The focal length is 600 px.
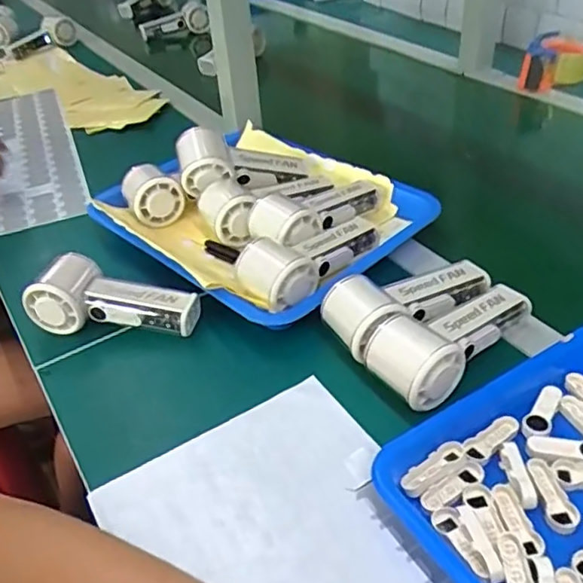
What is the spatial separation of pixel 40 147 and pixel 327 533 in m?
0.67

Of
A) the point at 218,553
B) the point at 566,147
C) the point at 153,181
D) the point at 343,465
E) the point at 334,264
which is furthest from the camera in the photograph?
the point at 566,147

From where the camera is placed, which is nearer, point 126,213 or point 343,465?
point 343,465

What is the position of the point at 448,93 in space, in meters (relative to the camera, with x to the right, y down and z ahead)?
(0.295, -0.371, 1.132)

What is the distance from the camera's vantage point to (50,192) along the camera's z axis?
786 mm

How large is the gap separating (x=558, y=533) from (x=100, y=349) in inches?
15.70

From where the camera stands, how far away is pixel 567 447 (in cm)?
41.9

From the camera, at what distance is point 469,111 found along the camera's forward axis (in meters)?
1.13

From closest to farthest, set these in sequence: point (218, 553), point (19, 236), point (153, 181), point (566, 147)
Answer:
1. point (218, 553)
2. point (153, 181)
3. point (19, 236)
4. point (566, 147)

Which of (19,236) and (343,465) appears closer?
(343,465)

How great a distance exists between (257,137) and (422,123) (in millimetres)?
591

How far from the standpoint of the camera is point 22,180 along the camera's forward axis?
77.7cm

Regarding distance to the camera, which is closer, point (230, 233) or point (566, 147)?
point (230, 233)

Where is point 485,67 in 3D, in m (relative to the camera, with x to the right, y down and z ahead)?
(0.333, -0.385, 1.035)

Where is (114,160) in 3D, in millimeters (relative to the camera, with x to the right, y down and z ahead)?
(-281, -208, 953)

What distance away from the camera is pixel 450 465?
0.41 m

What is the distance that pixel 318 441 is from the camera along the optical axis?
45.3 cm

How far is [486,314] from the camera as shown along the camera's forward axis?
500 millimetres

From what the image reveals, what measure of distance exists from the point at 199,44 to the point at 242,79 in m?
0.63

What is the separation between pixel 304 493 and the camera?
41.8 centimetres

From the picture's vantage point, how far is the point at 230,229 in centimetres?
61.4

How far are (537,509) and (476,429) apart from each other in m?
0.07

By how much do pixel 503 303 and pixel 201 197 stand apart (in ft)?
1.10
